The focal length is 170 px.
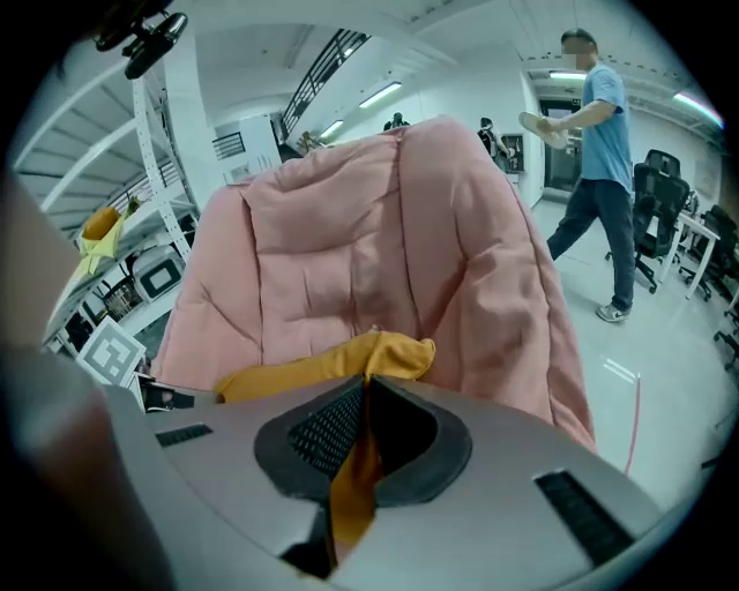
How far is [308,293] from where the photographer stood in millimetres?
352

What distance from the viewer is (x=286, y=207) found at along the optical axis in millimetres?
316

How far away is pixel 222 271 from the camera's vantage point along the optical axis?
1.034 feet

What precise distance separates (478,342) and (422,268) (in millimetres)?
149

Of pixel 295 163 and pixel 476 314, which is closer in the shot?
pixel 476 314

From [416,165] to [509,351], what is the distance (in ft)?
0.976

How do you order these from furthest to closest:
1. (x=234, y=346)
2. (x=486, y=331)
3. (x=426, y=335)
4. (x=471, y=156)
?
(x=234, y=346), (x=426, y=335), (x=471, y=156), (x=486, y=331)

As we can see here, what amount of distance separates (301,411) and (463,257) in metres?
0.219

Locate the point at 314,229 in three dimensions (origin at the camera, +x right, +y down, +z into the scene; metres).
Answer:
(-0.109, -0.128, 0.329)

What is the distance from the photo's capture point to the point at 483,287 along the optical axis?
15.0 centimetres

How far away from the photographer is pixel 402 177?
0.283 meters

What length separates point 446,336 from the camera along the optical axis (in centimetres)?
19.8

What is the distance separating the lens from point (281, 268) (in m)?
0.356

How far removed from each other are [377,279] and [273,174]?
0.327 m

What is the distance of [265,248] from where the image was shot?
355 mm

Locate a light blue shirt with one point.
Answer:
(598,150)

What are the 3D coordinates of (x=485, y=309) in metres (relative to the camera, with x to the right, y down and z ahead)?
(0.106, 0.016, 0.141)

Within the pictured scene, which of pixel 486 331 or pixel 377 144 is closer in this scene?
pixel 486 331
